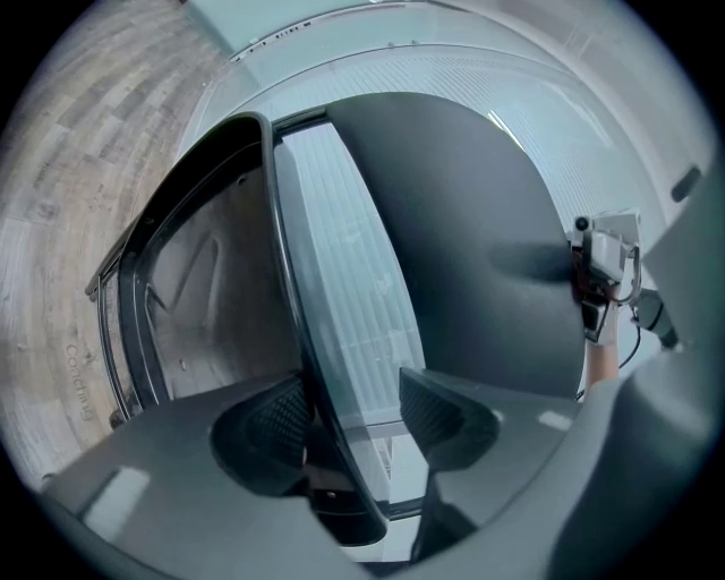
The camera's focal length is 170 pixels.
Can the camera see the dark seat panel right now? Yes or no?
Yes.
